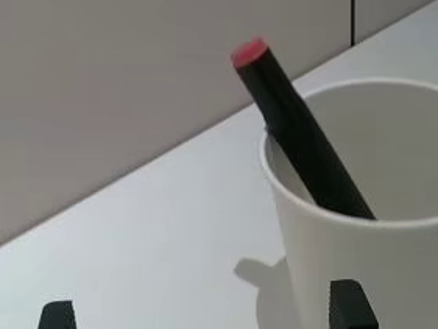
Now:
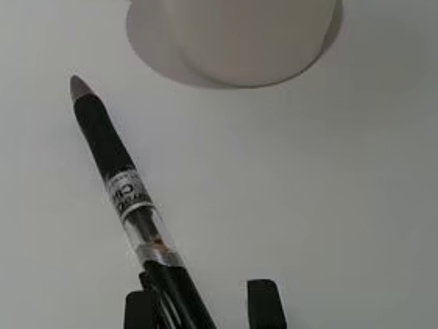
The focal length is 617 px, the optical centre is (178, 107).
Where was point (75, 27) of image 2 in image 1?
[211, 311]
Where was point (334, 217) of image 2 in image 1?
out of view
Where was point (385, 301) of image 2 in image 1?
out of view
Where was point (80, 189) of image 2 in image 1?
out of view
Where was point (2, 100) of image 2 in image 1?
out of view
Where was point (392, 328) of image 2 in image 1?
out of view
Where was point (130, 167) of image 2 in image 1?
out of view
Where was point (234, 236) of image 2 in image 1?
out of view
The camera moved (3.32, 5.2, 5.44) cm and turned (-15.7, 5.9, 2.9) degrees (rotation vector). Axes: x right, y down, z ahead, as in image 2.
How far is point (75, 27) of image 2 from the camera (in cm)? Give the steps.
In image 1: (211, 311)
Lens distortion: small
Corrected for the turn = (211, 311) rotated by (15.7, -5.9, -2.9) degrees = (153, 135)
Disparity in y = 135 - 27 = 108 px
Pixels from centre = 135 - 107 = 28 px
Depth = (focal length × move down - pixels from centre × move ahead) / disparity = (617 × 5.2 - 28 × 5.44) / 108 = (3208.4 - 152.32) / 108 = 3056.08 / 108 = 28.3 cm
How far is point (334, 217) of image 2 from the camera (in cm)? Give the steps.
In image 1: out of view, so can't triangulate
Depth ≈ 20.8 cm
